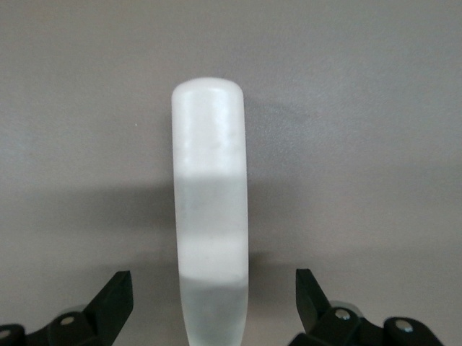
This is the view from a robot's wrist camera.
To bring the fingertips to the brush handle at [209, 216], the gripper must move 0 cm left, 4 cm up and 2 cm back.
